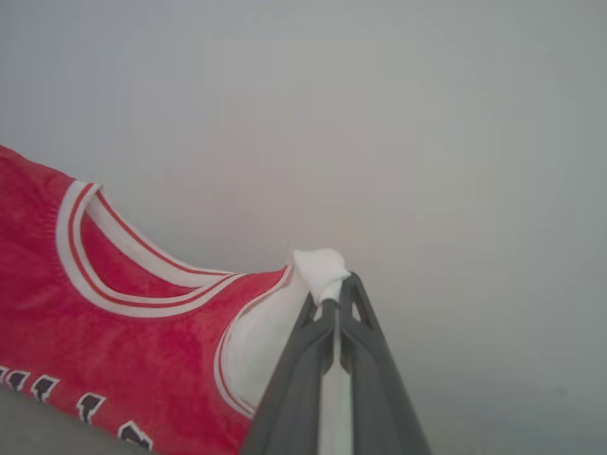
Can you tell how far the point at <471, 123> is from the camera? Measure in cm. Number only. 25.5
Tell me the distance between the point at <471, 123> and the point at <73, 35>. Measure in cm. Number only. 42.4
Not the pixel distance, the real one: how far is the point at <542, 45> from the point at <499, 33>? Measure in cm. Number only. 3.5
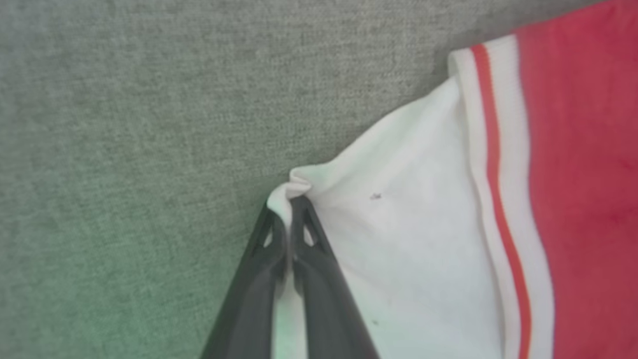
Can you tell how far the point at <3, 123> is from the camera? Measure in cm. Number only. 7.9
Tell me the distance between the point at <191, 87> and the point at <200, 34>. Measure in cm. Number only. 1.6
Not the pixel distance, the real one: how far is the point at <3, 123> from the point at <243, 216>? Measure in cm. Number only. 7.5
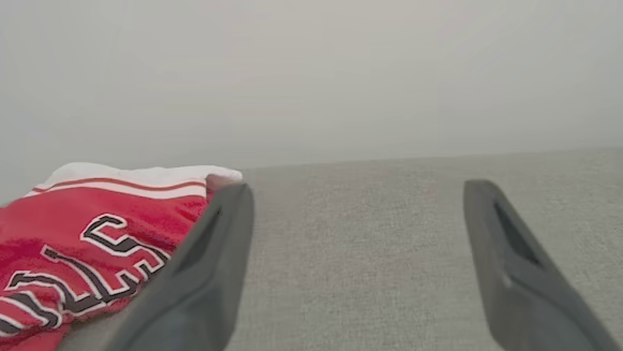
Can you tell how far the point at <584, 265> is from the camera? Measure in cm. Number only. 31.5
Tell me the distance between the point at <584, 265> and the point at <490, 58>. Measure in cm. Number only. 34.8
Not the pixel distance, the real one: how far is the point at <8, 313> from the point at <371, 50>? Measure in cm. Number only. 43.2
